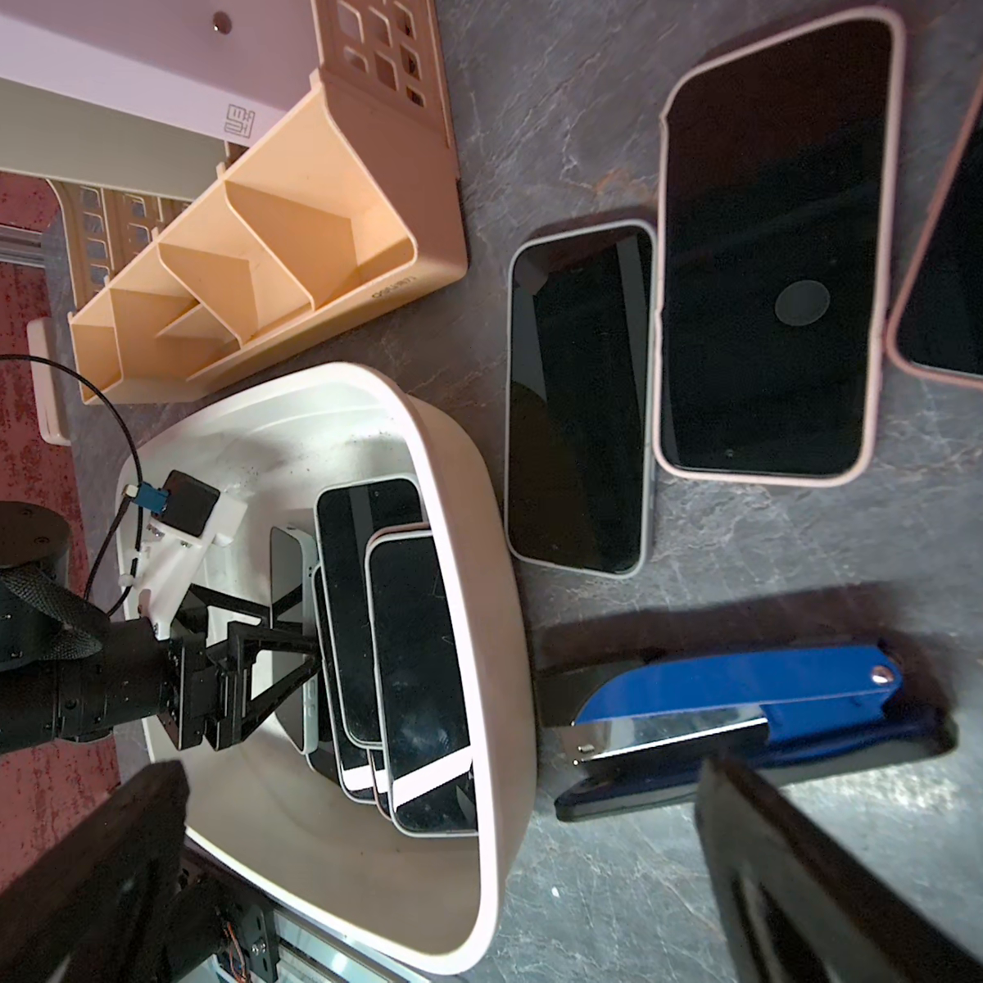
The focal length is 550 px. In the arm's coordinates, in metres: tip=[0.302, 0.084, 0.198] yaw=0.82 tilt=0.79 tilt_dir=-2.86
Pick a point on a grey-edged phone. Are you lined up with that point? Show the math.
Grey-edged phone: at (424, 728)
Going straight down, the gripper lands at: (725, 579)
Gap right in the picture ≈ -0.136 m
Gap up in the picture ≈ -0.094 m
Picture right, in the arm's axes = (cos(yaw), sin(yaw)) = (cos(0.82), sin(0.82)) = (0.682, 0.731)
Picture up, in the arm's axes = (-sin(yaw), cos(yaw)) = (-0.731, 0.682)
Move = gap right × picture right + gap up × picture up = -0.136 × (0.682, 0.731) + (-0.094) × (-0.731, 0.682) = (-0.024, -0.164) m
New position = tip + move = (0.302, 0.084) + (-0.024, -0.164) = (0.278, -0.080) m
Distance to move = √((-0.024)² + (-0.164)²) = 0.166 m
Lined up (within 0.02 m)? 0.166 ≥ 0.02, so no
